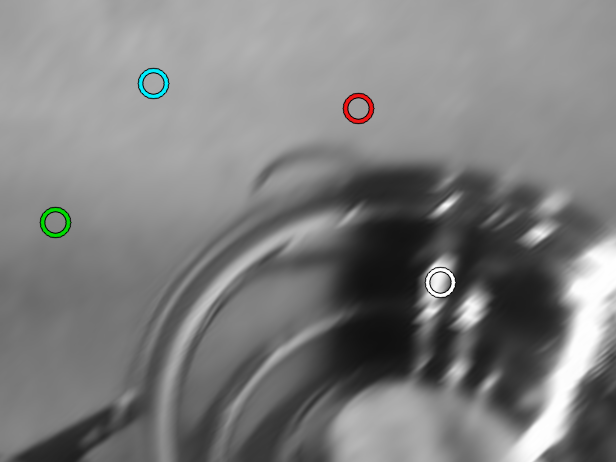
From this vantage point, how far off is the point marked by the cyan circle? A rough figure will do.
about 631 mm
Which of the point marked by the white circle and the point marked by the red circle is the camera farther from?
the point marked by the red circle
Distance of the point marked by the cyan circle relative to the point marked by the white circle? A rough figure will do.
about 295 mm
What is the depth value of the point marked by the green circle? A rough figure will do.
about 553 mm
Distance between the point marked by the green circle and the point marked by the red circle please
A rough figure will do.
about 212 mm
